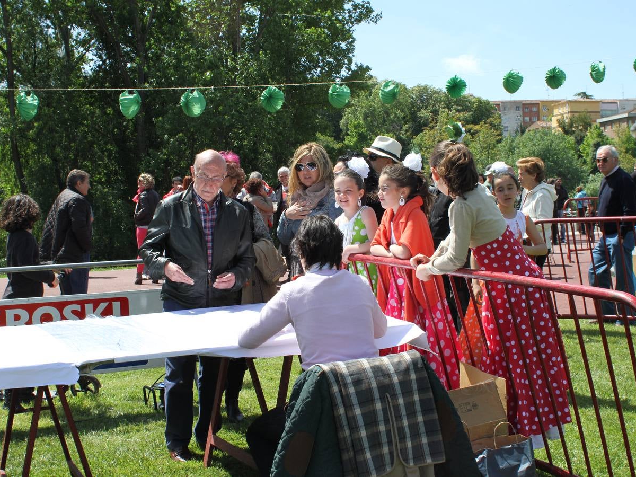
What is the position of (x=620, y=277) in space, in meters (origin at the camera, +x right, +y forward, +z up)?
(3.67, 7.43, -0.48)

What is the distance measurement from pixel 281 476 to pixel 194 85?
2479 centimetres

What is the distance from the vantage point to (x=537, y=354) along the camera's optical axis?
3.36m

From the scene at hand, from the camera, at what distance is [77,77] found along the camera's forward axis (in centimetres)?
2789

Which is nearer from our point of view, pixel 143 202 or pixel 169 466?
pixel 169 466

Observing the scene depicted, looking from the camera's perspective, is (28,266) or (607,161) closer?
(28,266)

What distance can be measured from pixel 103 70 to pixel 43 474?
92.0 feet

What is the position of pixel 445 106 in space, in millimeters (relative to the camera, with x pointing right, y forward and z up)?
(16377, 79071, 16987)

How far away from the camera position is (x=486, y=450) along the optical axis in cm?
299

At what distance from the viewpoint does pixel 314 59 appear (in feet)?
90.7

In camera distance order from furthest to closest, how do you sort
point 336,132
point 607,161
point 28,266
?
point 336,132
point 607,161
point 28,266

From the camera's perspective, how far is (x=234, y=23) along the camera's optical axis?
28.7 metres

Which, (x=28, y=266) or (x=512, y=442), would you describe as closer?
(x=512, y=442)

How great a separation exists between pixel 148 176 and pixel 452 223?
356 inches

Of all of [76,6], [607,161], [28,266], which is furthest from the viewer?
[76,6]

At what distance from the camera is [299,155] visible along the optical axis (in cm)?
505

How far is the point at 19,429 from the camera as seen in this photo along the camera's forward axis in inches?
192

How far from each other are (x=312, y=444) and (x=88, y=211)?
5745 millimetres

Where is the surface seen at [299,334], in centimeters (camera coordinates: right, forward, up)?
(-9, 299, -47)

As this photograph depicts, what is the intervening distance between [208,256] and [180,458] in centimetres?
132

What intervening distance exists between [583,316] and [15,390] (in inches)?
263

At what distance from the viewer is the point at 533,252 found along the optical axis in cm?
620

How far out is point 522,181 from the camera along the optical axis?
7597mm
